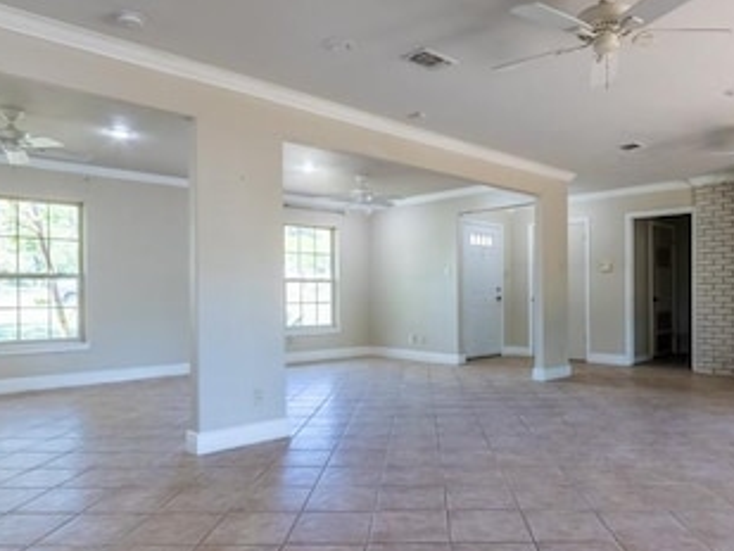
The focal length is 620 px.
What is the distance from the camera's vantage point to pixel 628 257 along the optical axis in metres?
8.54

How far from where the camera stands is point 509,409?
5.51m

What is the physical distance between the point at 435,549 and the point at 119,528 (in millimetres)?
1495

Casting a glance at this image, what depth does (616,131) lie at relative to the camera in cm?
571

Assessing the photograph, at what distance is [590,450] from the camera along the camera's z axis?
13.2 feet

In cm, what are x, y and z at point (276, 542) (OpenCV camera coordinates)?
(-39, 119, 268)

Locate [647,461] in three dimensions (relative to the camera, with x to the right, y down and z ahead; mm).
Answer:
(1793, 1192, 3695)

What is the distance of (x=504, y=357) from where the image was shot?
9.76m

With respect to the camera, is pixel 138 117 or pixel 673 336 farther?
pixel 673 336

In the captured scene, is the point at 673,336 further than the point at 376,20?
Yes

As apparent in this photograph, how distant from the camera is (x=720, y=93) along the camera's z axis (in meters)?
4.57

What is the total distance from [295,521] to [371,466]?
3.15ft

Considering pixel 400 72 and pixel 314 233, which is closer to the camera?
pixel 400 72

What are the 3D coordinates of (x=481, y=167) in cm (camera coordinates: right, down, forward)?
(124, -112, 661)

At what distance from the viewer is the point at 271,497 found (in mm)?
3285

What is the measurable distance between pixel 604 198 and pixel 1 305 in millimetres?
7769

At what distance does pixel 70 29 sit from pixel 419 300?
6.59 metres

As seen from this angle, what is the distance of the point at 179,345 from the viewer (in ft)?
27.3

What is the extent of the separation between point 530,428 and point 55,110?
4.54m

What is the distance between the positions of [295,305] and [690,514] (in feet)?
23.7

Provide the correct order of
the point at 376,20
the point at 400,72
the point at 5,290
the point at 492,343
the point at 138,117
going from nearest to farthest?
the point at 376,20 < the point at 400,72 < the point at 138,117 < the point at 5,290 < the point at 492,343

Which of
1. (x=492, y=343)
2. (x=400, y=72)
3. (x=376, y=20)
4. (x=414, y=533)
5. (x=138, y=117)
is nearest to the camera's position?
(x=414, y=533)

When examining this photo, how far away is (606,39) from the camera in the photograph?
3.14 m
